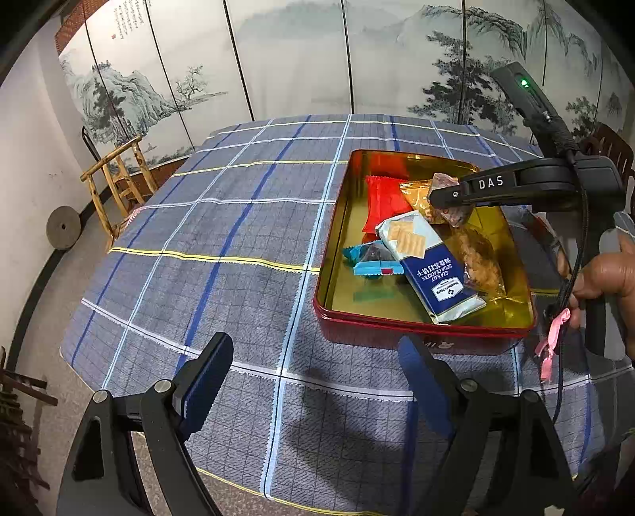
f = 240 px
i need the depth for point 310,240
26.6 cm
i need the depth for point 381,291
21.7 cm
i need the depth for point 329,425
15.2 cm
